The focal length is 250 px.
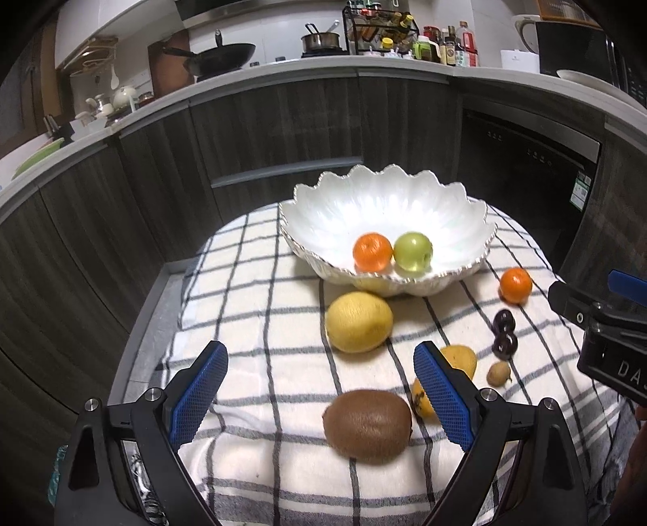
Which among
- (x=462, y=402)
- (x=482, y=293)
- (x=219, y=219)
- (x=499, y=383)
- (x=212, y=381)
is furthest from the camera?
(x=219, y=219)

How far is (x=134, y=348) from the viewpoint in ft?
2.490

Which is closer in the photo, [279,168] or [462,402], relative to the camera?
[462,402]

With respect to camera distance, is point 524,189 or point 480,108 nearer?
point 524,189

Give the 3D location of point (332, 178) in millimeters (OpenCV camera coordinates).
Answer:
(20, -163, 396)

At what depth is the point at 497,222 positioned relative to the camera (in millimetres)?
369

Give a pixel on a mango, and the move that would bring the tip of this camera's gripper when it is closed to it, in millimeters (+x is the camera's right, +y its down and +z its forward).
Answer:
[461,360], offset (116, 35, 42)

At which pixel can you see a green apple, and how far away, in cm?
(413, 251), 26.7 cm

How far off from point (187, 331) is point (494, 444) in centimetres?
30.1

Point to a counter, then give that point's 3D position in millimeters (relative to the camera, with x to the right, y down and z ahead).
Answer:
(404, 70), at (289, -710, 607)

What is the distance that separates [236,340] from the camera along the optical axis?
250mm

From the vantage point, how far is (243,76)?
1.916 feet

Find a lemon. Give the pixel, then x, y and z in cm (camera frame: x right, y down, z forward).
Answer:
[358, 322], at (3.1, 3.8, 19.8)

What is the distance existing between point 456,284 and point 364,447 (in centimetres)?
22.9

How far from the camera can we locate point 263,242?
385 millimetres

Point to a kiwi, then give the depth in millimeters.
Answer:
[367, 425], 134 millimeters

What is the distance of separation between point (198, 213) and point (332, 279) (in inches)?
34.96

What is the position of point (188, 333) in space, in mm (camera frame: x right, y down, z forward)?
(-157, 68, 260)

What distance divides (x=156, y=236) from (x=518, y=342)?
126.8 centimetres

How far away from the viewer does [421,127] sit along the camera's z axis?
76.0 cm

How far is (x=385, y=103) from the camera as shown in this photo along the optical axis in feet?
2.295

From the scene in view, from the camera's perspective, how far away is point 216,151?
0.769 meters

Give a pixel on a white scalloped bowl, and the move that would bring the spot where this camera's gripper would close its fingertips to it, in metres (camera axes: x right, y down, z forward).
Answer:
[466,219], offset (0.213, -0.117, 0.183)
